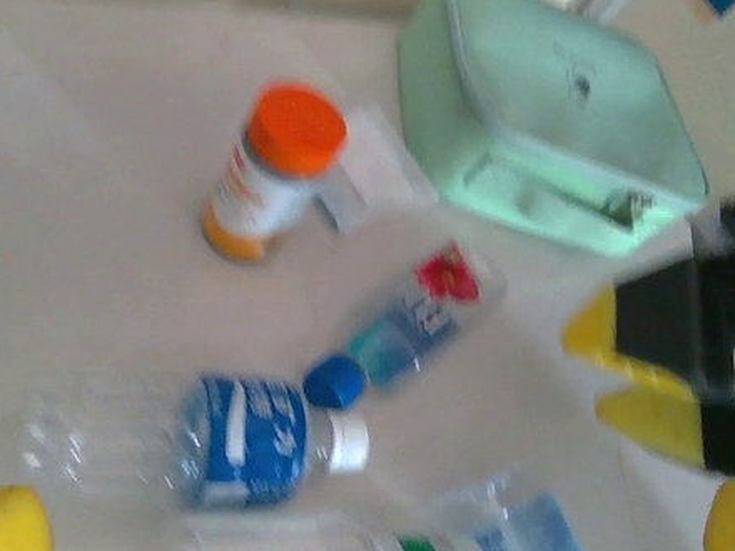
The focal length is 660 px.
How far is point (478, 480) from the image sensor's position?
0.413 m

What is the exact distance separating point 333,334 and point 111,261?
0.139 meters

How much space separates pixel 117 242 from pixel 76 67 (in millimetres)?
137

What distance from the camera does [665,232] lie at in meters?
0.675

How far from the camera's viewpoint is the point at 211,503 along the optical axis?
0.292m

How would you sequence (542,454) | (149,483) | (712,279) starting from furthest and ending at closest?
(542,454)
(149,483)
(712,279)

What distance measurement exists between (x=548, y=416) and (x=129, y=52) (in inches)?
15.45

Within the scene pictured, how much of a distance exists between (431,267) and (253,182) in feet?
0.414

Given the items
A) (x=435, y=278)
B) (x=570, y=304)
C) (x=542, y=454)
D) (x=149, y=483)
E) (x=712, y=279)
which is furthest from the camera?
(x=570, y=304)

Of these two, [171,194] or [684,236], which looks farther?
[684,236]

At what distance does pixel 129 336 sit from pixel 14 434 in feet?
0.244

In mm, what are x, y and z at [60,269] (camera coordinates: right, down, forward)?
(-166, -3, 355)

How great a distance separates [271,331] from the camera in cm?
39.7

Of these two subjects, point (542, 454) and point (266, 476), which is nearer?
point (266, 476)

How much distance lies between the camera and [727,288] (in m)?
0.277

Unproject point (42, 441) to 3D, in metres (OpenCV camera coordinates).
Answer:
(-0.151, 0.077, 0.303)

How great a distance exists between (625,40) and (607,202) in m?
0.216

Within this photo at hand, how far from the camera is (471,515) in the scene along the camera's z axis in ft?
1.190

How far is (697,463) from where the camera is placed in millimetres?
351

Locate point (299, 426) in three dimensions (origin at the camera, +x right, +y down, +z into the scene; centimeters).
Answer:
(-3.1, 7.0, 30.4)

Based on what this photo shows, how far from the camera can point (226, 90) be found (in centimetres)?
48.2

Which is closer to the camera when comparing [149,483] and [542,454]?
[149,483]

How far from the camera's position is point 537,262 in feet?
1.804
